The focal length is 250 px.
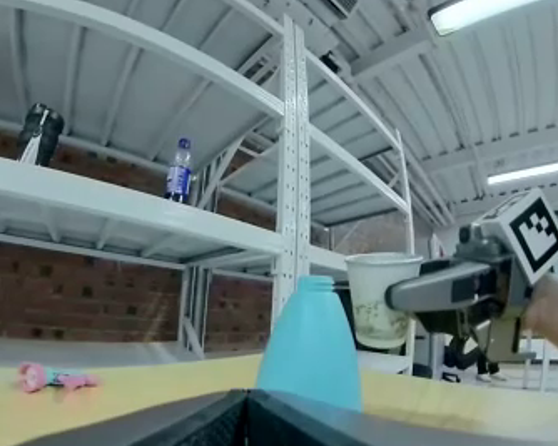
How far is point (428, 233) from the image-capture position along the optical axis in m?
4.401

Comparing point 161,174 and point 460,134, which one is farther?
point 460,134

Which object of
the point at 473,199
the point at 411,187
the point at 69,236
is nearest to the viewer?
the point at 69,236

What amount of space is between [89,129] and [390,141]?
1.519m

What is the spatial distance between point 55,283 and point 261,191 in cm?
102.9

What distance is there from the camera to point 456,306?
0.626ft

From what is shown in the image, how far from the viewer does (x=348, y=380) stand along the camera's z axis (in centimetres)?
14.0

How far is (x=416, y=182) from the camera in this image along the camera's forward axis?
126.25 inches

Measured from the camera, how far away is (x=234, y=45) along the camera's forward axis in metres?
0.958

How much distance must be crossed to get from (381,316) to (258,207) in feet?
4.217

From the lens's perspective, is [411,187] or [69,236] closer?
[69,236]

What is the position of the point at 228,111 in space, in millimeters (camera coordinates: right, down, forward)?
(-155, -362, 782)

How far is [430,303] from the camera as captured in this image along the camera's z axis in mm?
197

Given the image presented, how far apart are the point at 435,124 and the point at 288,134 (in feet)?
9.028

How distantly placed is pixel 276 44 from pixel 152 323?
1.249m

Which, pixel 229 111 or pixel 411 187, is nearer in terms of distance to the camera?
pixel 229 111

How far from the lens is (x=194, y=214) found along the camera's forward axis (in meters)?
0.472

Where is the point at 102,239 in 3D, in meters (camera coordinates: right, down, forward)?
(-0.526, 0.035, 0.651)

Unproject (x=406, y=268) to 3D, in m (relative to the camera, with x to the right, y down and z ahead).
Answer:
(0.118, 0.038, 0.221)

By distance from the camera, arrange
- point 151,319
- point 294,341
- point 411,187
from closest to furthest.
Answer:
point 294,341, point 151,319, point 411,187

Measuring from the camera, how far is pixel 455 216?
14.598 ft

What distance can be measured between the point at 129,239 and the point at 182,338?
49.0cm

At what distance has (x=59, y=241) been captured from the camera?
69.5cm
